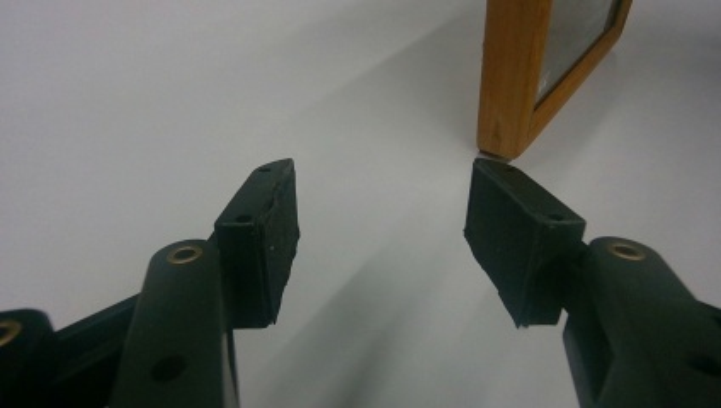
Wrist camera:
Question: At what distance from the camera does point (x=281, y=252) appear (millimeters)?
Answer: approximately 87 millimeters

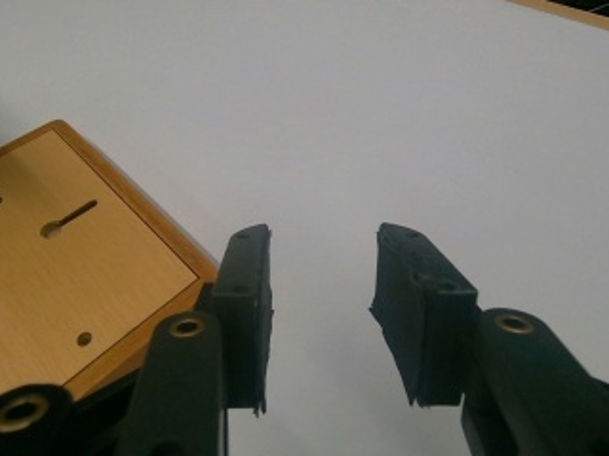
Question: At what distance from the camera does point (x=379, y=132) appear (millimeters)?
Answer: approximately 274 millimeters

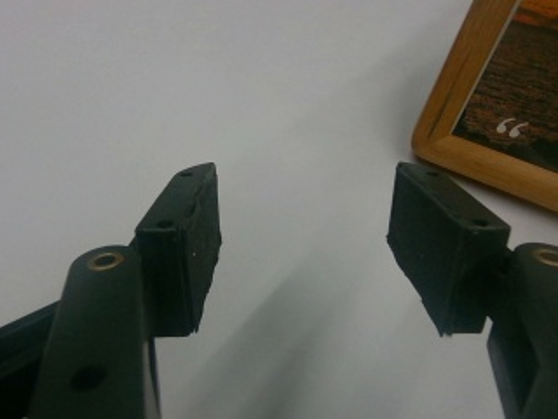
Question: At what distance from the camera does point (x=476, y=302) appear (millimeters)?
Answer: approximately 79 millimeters

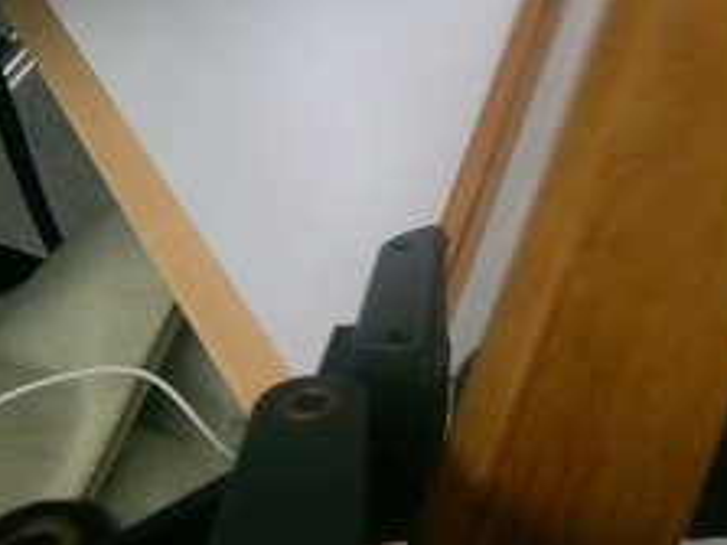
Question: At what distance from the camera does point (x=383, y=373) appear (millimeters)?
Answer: approximately 81 millimeters

